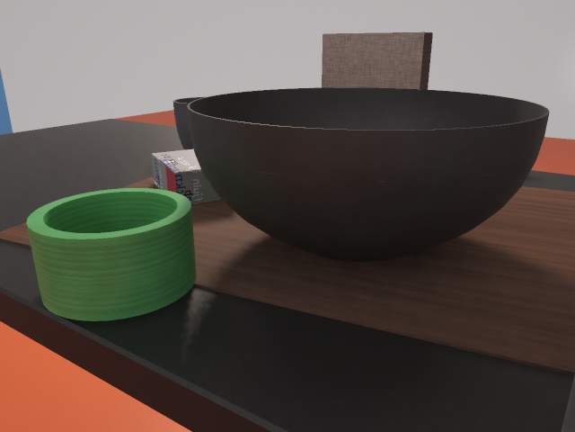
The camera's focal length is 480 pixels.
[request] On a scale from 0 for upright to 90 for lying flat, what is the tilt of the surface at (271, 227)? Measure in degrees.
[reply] 42 degrees
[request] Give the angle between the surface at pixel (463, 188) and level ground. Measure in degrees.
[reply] 73 degrees
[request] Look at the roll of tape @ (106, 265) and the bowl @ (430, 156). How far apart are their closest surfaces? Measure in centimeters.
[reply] 2 cm
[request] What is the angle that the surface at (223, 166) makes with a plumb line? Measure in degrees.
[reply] 11 degrees
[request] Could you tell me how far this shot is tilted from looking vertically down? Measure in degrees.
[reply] 70 degrees
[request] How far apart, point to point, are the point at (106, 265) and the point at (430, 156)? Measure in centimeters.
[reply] 17 cm
